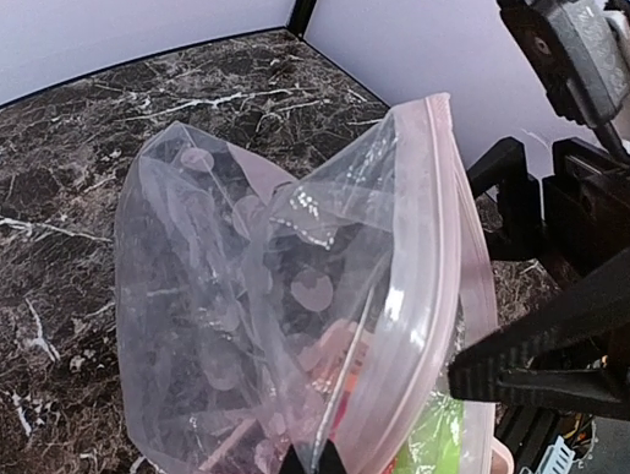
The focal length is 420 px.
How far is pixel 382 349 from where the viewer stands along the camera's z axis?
8.7cm

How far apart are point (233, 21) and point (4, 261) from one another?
0.57 metres

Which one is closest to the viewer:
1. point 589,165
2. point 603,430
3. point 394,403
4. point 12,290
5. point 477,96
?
point 394,403

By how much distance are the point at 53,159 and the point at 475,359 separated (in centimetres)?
48.8

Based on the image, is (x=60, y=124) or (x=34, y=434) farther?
(x=60, y=124)

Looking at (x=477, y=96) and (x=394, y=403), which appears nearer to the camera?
(x=394, y=403)

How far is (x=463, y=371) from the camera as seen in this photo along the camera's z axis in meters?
0.12

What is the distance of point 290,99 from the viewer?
62.6 centimetres

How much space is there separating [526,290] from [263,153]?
41.6 cm

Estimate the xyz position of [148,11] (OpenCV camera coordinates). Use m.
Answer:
(-0.255, -0.348, 0.548)

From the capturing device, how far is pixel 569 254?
17.8 cm

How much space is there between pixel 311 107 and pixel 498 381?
0.57 m

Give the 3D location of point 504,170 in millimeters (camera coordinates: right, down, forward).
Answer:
(92, -32, 188)

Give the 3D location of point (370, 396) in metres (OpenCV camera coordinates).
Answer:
(0.012, 0.035, 0.087)

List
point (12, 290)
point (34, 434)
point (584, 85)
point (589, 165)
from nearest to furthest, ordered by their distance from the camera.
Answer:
point (584, 85)
point (589, 165)
point (34, 434)
point (12, 290)

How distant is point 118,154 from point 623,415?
0.52m

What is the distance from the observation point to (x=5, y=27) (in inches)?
15.25

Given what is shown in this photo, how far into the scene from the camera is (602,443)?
432 millimetres

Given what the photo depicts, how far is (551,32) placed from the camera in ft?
0.35

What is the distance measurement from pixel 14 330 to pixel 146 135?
289 mm

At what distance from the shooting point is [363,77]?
794 millimetres

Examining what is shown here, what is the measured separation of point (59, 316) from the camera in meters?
0.33

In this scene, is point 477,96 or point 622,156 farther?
point 477,96
